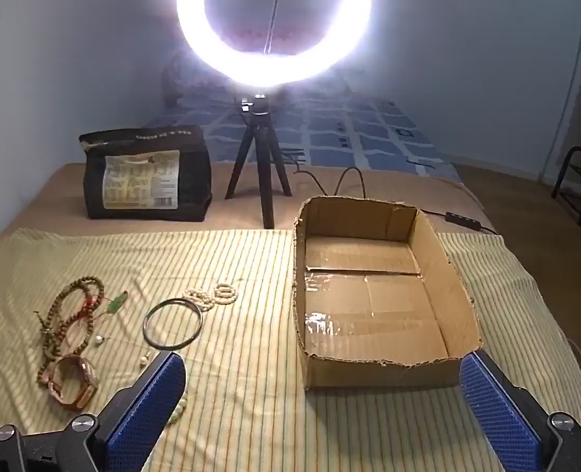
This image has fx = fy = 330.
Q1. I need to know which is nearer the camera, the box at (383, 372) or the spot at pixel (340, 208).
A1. The box at (383, 372)

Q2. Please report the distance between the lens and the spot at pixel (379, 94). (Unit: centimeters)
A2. 158.5 cm

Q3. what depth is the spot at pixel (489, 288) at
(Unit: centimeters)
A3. 38.6 cm

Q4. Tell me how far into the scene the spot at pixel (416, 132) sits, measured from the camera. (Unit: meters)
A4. 1.076 m

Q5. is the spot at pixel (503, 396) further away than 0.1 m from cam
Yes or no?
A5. No

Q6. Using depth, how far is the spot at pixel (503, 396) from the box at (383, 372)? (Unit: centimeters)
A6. 19.0 cm

